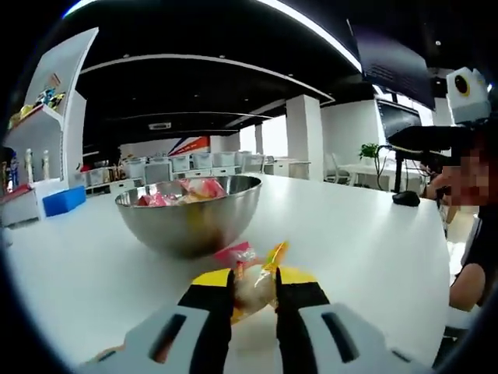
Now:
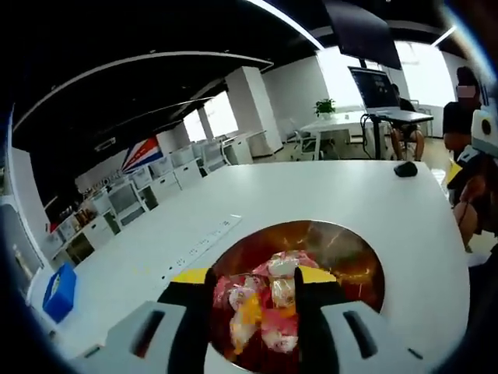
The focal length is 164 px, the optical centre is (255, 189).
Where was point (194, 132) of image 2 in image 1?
[246, 146]
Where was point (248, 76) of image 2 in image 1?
[307, 106]
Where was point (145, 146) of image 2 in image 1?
[197, 142]
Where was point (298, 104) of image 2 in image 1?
[348, 146]
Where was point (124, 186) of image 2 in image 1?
[162, 164]
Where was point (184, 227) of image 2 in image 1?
hidden
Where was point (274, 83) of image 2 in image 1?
[329, 119]
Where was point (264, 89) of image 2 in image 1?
[319, 122]
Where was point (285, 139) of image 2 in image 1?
[325, 176]
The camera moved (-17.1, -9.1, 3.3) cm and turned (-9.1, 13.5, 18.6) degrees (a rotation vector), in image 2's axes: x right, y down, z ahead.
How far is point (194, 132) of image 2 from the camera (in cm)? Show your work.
Match in image 1: (246, 146)
Lens distortion: too large to triangulate
Depth by eye: about 582.3 cm
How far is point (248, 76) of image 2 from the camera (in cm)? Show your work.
Match in image 1: (307, 106)
Lens distortion: too large to triangulate
Depth by eye: about 345.9 cm
